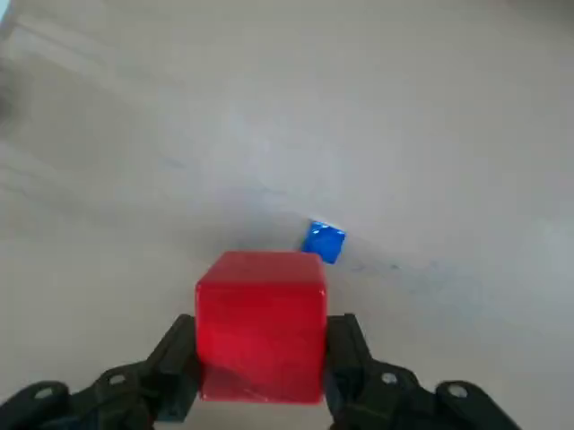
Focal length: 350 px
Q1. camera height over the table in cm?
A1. The camera is 34.0 centimetres above the table.

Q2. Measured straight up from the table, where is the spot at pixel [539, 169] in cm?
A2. Measured up from the table, the spot at pixel [539, 169] is at 0.0 centimetres.

